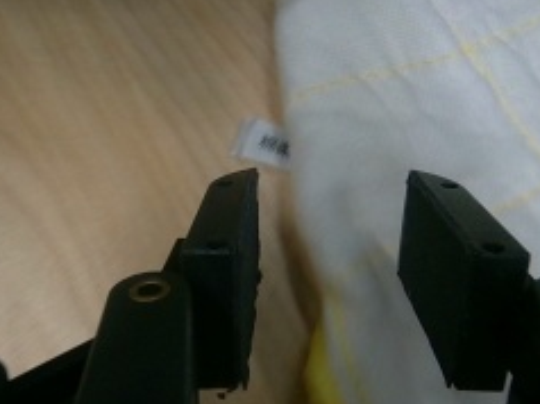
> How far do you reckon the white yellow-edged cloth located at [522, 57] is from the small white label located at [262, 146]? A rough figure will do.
Looks like 0.09 m.
